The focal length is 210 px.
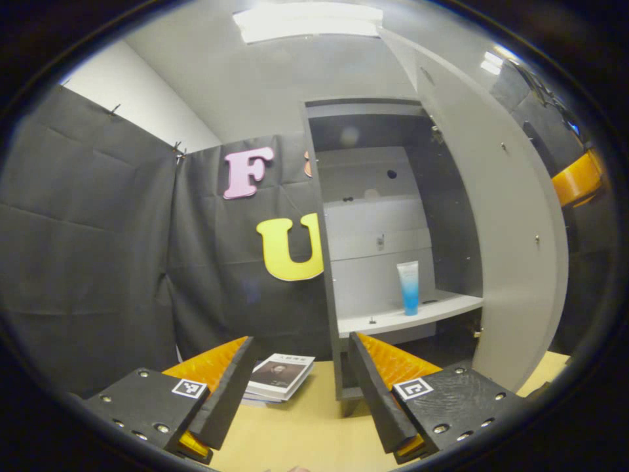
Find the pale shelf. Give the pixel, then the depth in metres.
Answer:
(446,307), 0.397 metres

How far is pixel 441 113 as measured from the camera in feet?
1.338

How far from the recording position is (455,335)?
0.475 m

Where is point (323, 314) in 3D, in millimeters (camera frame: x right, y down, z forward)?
(43, 390, 862)

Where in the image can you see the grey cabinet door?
[513,229]

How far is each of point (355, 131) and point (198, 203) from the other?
2.952 feet

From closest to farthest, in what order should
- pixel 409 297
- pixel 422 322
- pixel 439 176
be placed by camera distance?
1. pixel 422 322
2. pixel 409 297
3. pixel 439 176

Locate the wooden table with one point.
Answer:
[303, 420]

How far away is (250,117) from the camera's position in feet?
7.101

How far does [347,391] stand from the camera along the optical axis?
0.370m

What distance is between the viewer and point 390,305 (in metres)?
0.573

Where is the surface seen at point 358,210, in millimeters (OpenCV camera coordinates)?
(157, -101, 721)

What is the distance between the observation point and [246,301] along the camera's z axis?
896 mm

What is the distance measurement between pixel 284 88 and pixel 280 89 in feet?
0.155

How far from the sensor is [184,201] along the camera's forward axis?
1005 millimetres

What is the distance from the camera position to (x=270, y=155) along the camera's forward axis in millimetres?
1095

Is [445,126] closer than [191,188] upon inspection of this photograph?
Yes

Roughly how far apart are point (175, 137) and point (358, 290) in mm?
2134

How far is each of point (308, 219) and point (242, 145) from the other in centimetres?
72.3

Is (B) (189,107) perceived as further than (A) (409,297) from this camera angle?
Yes
